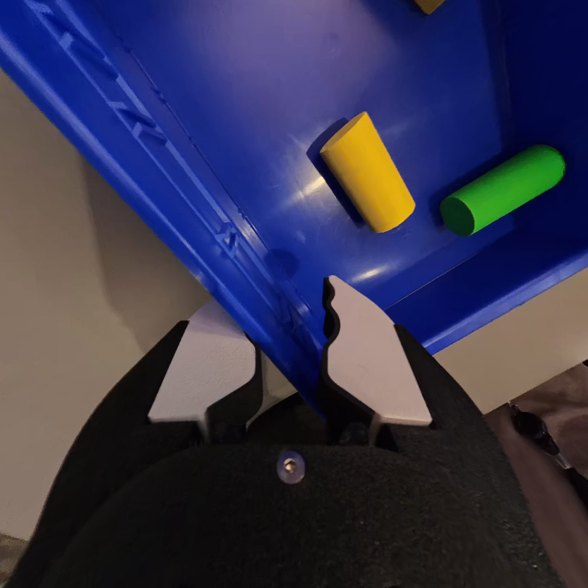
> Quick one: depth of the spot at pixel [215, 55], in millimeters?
126mm.
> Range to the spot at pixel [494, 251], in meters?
0.198m.
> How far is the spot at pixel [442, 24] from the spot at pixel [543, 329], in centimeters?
28.7cm.
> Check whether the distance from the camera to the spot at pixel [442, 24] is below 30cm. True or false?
True.
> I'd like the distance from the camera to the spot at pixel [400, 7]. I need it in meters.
0.132m.
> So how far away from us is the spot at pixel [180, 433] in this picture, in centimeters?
5.8cm.
